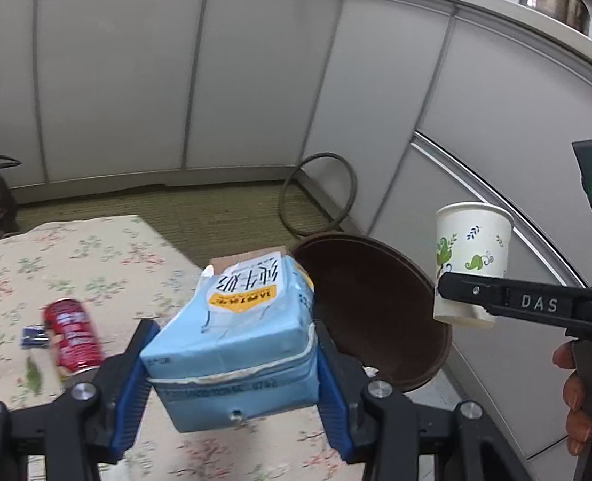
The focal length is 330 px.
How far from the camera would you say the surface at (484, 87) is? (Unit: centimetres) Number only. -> 53.3
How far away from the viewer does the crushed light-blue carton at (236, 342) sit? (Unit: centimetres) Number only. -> 8.4
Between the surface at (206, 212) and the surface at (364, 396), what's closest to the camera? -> surface at (364, 396)
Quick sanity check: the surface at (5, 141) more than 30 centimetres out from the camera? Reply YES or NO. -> YES
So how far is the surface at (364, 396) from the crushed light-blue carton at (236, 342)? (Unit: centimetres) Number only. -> 3.7
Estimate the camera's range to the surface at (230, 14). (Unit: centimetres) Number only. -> 67.2
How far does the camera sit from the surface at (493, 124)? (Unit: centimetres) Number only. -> 53.8
